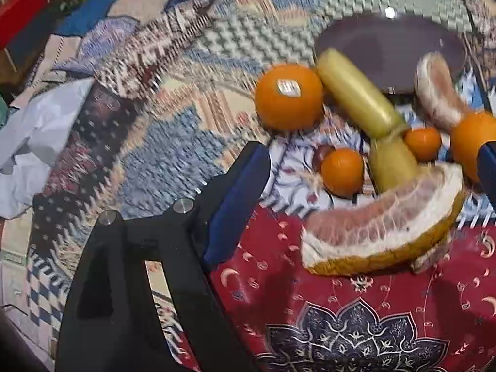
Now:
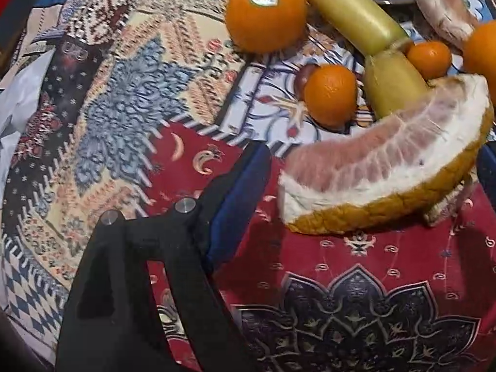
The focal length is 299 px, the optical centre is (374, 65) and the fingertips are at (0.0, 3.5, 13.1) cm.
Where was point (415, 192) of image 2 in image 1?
[403, 249]
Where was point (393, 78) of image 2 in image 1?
[392, 160]
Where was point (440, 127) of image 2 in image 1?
[424, 205]
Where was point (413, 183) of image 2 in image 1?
[402, 243]
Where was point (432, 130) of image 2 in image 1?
[417, 206]
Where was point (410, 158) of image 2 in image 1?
[400, 225]
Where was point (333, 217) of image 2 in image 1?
[343, 264]
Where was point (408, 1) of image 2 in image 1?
[408, 89]
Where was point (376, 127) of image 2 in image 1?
[377, 200]
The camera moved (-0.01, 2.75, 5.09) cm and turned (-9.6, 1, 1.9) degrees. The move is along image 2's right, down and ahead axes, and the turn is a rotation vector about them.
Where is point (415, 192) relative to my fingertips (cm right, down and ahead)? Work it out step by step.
Same point in image 1: (403, 249)
Lens distortion: too large to triangulate
Depth by eye ≈ 11.2 cm
Right of the camera ≈ 1.7 cm
Down from the camera ≈ 5.1 cm
Offset = (right, down, depth) - fingertips = (1.7, 5.1, 11.2) - (0.0, 3.5, 13.1) = (1.7, 1.6, -1.9) cm
Between the fingers? maybe
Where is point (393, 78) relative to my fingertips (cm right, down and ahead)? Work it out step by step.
Same point in image 1: (392, 160)
Lens distortion: too large to triangulate
Depth by eye ≈ 17.9 cm
Right of the camera = (x - centre x) * depth / focal length = (393 - 374) * 17.9 / 299 = 1.1 cm
Down from the camera = (y - centre y) * depth / focal length = (78 - 65) * 17.9 / 299 = 0.8 cm
Offset = (right, down, depth) - fingertips = (1.1, 0.8, 17.9) - (0.0, 3.5, 13.1) = (1.1, -2.7, 4.8) cm
Between the fingers? no
